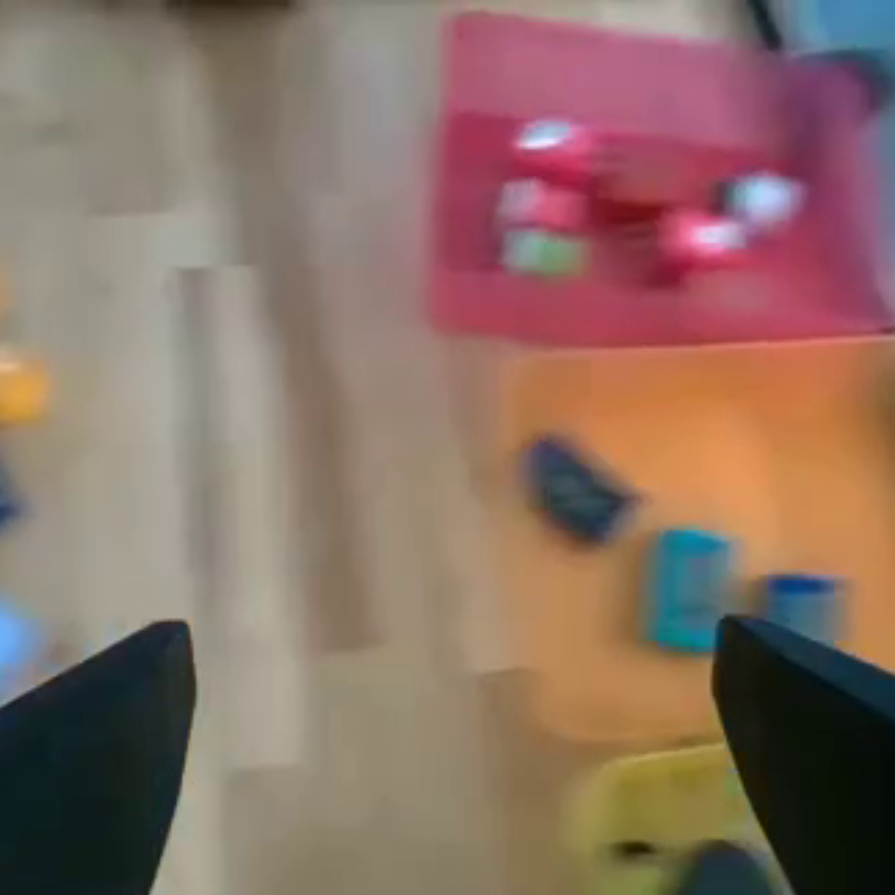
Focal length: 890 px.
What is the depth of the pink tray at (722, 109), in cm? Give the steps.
Real size ≈ 26.2 cm
Edge pixels: (437, 172), (878, 209)
Size in the image = sqrt((878 - 437)^2 + (209 - 172)^2) = 443 px
Distance from the camera = focal length * real size / size in the image = 890 * 26.2 / 443 = 52.6 cm
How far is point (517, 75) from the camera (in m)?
0.55
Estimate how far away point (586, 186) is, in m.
0.55
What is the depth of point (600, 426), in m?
0.50
